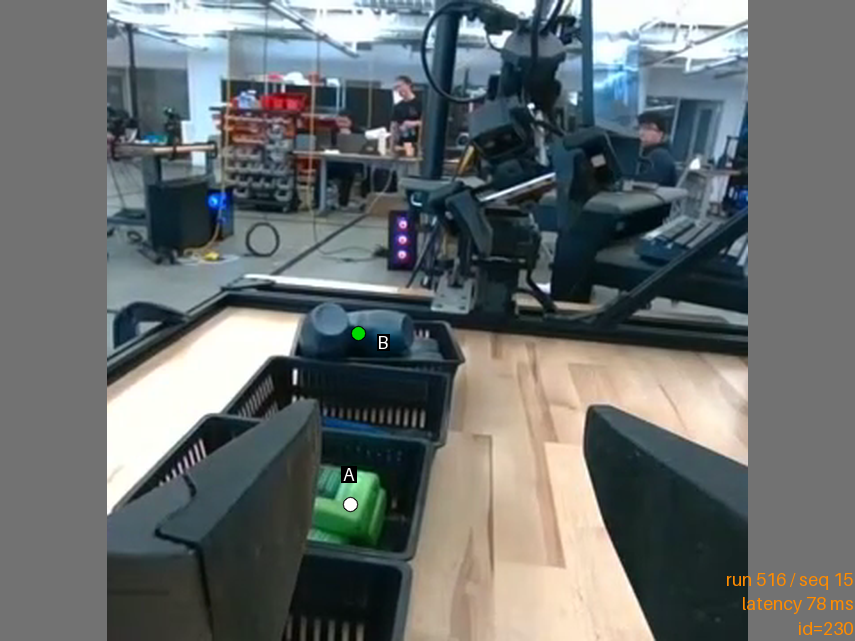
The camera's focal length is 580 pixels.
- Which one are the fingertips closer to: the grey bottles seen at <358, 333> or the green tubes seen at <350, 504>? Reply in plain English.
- The green tubes is nearer.
